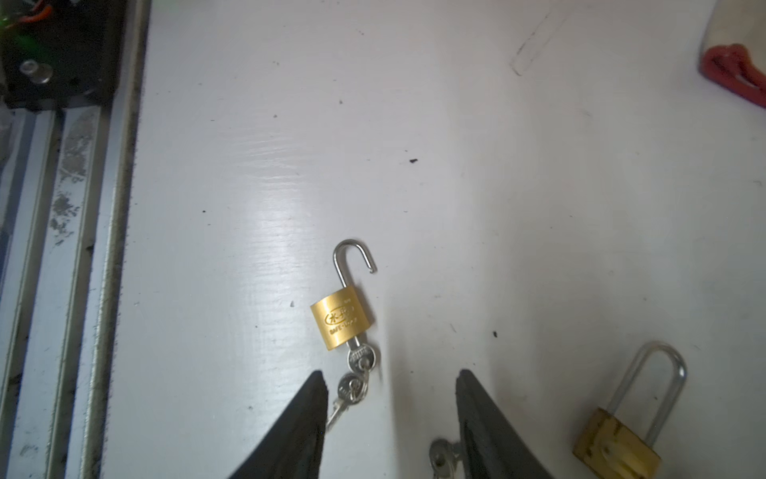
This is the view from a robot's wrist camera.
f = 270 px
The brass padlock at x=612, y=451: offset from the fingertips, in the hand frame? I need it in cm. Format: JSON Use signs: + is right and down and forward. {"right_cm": 10.6, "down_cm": 5.8, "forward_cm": 0.8}
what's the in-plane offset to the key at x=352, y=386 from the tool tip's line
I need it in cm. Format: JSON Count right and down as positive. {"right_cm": -2.0, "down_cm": 4.4}
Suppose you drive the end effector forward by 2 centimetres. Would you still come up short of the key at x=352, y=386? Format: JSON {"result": true}
